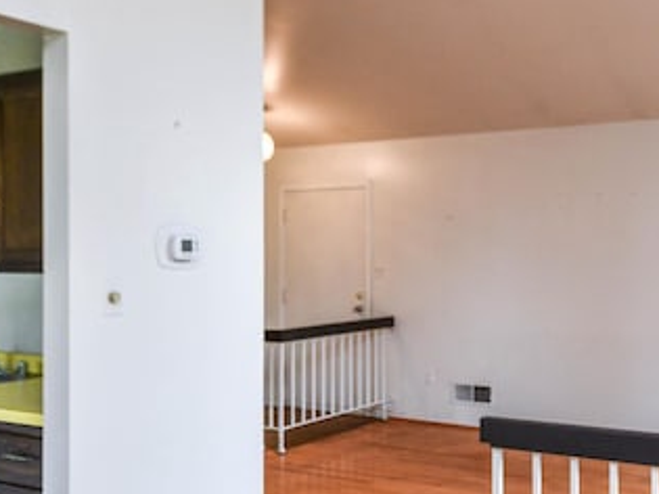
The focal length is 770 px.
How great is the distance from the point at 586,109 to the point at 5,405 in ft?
14.6

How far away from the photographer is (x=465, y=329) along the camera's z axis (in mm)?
6484

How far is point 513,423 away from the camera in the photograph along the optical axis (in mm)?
2305

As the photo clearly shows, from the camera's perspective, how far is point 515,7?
4419mm

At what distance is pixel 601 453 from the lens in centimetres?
215

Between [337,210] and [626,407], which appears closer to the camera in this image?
[626,407]

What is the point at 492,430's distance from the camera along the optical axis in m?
2.35

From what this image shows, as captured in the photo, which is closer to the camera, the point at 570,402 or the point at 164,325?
the point at 164,325

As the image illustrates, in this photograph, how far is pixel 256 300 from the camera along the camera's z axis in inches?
119

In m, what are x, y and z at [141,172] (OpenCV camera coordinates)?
(-0.59, -0.23, 2.61)

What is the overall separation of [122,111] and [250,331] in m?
0.93

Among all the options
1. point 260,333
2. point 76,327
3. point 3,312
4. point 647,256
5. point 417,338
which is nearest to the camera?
point 76,327

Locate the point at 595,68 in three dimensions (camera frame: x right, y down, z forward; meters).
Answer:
(1.76, -1.19, 4.99)

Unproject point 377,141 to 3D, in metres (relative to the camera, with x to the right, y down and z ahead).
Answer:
(0.45, -0.94, 7.02)

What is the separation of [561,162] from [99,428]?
4.56 meters

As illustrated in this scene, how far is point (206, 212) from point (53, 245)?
58 centimetres

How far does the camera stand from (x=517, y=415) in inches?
238

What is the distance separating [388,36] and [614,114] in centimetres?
184

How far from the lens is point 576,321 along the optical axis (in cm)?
587

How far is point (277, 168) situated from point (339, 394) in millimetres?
2384

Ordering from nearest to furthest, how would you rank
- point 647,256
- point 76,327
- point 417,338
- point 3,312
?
point 76,327
point 3,312
point 647,256
point 417,338

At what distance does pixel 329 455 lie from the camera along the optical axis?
18.6ft
